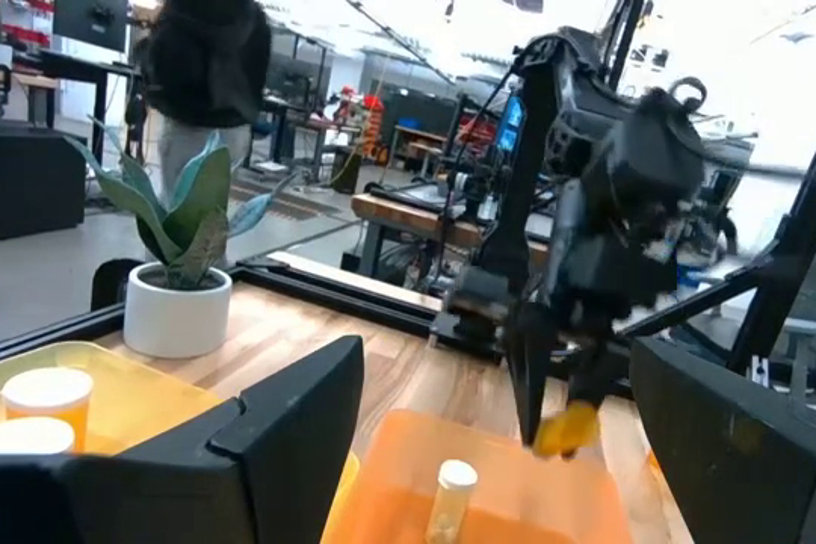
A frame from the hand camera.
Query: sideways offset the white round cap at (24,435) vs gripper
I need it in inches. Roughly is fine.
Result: Left by 10 inches
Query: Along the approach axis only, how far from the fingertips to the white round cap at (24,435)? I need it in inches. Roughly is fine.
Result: 5 inches
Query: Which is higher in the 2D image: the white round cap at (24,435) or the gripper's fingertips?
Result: The gripper's fingertips
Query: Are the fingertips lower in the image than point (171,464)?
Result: No
